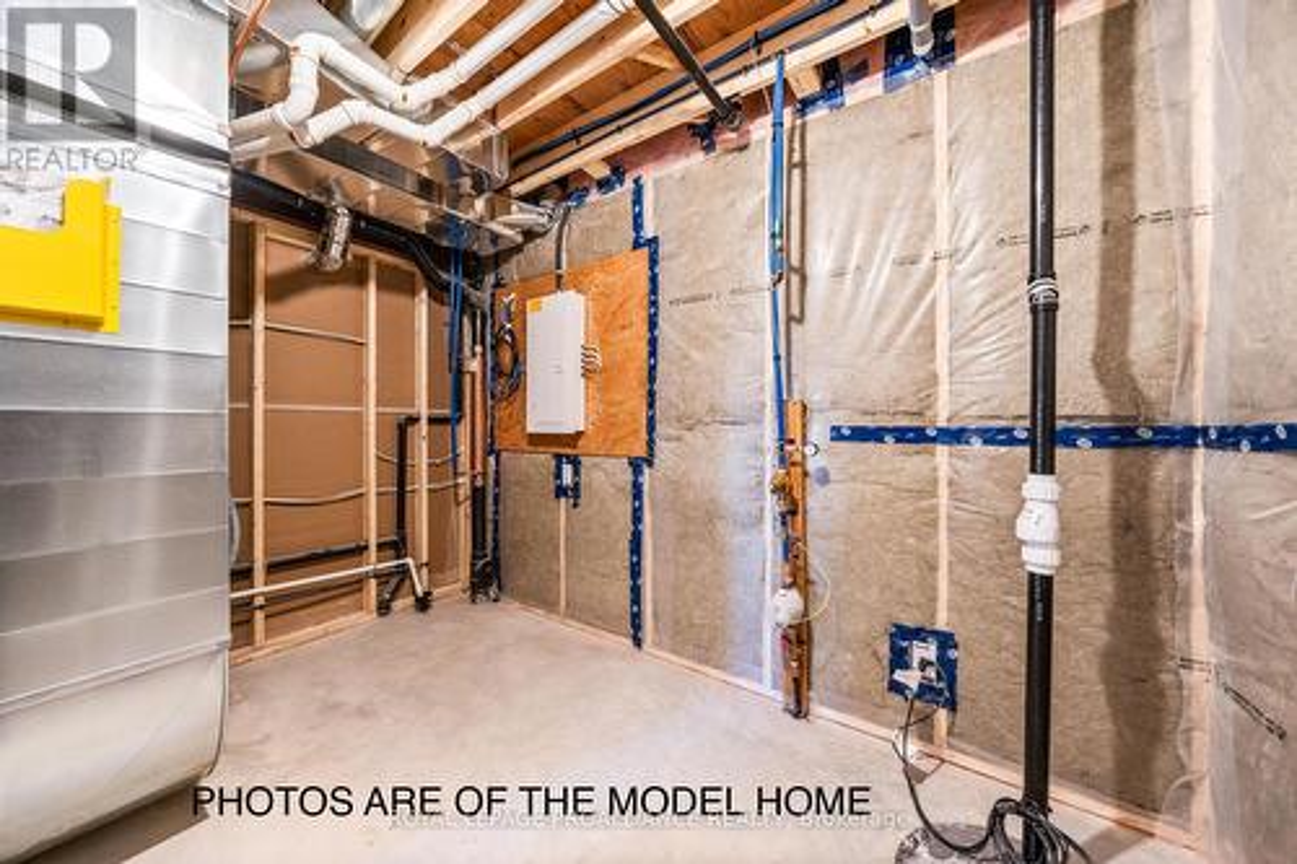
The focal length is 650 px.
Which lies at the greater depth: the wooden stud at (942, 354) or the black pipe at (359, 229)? The black pipe.
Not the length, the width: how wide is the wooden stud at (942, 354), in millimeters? 35 mm.
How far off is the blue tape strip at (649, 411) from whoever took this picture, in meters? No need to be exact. 3.03 m.
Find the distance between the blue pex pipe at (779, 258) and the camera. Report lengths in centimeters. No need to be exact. 247 cm.
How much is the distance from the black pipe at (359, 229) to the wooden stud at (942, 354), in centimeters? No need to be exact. 284 cm.
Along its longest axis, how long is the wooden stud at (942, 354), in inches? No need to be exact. 90 in.
